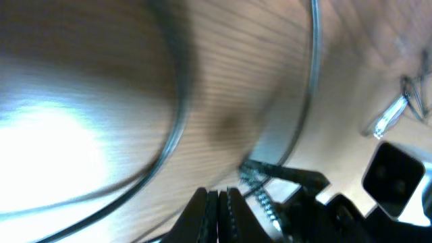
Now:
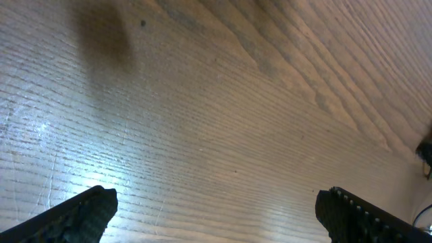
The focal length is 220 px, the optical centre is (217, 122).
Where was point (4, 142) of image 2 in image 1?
out of view
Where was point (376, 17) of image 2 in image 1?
out of view
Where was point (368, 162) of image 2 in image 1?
[330, 81]
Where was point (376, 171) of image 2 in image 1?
[338, 90]
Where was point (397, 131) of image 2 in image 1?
[370, 29]
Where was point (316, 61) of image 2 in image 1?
out of view
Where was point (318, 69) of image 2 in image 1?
out of view
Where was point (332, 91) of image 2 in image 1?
out of view
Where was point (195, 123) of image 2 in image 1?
out of view
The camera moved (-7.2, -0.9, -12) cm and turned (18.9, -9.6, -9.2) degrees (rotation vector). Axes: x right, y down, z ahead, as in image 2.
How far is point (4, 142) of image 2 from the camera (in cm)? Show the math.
Match in image 1: out of view, so can't triangulate
Depth by eye ~ 13.2 cm
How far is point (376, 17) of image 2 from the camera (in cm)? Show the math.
Match in image 1: out of view, so can't triangulate
Depth by eye ~ 22.3 cm
